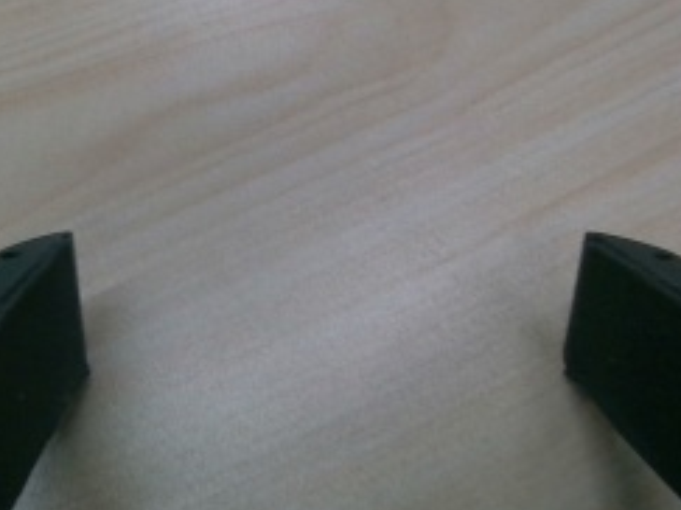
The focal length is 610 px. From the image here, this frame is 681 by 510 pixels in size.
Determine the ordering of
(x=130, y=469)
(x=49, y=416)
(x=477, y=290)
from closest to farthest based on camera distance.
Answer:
(x=49, y=416), (x=130, y=469), (x=477, y=290)

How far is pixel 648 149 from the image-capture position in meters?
0.14

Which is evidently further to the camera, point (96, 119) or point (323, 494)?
point (96, 119)

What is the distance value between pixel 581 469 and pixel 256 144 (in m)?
0.08

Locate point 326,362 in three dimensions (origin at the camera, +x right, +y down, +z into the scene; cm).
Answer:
(-0.3, 1.9, 10.9)

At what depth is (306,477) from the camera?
101 mm

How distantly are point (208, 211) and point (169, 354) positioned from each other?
0.03 m

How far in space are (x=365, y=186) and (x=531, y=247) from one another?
34mm

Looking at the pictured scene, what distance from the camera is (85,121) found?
0.12 m

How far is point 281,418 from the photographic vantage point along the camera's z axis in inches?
4.11

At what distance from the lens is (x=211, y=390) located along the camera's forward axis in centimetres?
10.5

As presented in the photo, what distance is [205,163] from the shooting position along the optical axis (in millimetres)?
123

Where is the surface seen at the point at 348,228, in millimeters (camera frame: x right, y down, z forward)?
(1, -5, 121)

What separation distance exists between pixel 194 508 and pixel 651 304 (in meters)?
0.07

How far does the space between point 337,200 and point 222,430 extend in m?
0.05

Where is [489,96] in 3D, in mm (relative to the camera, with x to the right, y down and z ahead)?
(32, -35, 138)

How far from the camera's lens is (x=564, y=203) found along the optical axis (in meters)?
0.13

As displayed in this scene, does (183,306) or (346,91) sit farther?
(346,91)

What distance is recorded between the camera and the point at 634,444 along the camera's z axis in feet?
0.28

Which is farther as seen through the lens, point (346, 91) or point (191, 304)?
point (346, 91)

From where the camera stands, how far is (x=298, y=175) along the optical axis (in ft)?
0.41

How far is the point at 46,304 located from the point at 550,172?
102 millimetres

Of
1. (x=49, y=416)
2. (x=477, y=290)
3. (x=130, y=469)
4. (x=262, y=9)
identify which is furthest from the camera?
(x=262, y=9)
